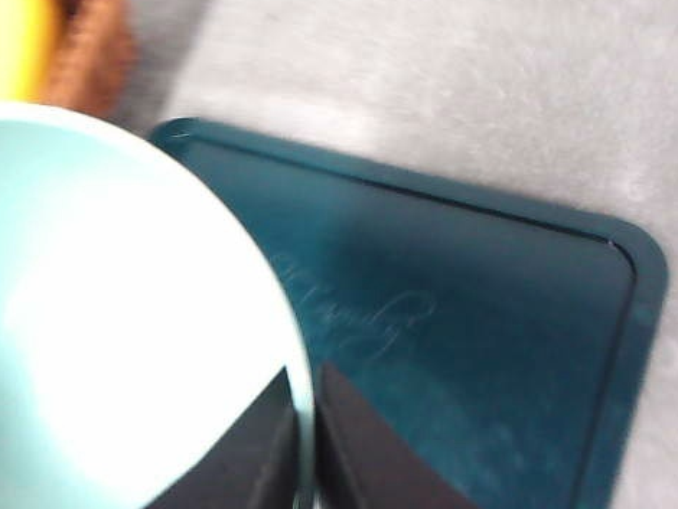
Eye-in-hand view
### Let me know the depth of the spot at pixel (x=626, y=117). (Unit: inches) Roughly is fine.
Maybe 12 in.

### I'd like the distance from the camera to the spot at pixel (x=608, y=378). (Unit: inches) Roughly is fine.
The camera is 11 in from the spot at pixel (x=608, y=378).

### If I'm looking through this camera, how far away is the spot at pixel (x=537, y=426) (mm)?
The camera is 281 mm from the spot at pixel (x=537, y=426).

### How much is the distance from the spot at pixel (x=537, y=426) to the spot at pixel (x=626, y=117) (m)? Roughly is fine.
Just about 0.15 m.

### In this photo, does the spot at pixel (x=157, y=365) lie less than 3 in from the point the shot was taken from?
no

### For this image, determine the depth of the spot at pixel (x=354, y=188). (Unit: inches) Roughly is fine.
I'd say 13 in.

